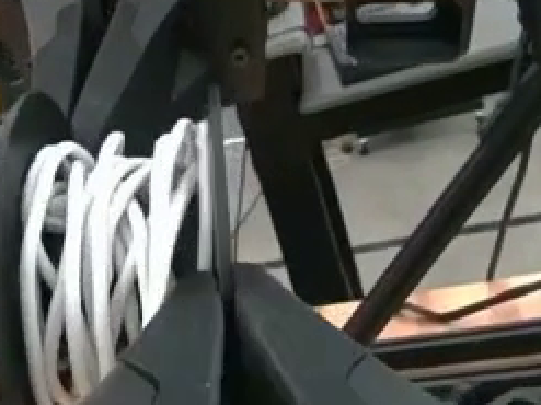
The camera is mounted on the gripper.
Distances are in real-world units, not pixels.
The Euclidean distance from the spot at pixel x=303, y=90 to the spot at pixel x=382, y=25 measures 77 cm.
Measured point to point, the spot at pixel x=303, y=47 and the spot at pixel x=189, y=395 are 89 cm apart.
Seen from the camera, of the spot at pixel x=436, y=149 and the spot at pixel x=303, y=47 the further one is the spot at pixel x=436, y=149.
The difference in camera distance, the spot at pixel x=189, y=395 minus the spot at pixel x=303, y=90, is -91 cm.
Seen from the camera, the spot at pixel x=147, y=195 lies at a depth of 11 cm.
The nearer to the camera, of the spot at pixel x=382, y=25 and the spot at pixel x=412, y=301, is the spot at pixel x=382, y=25.
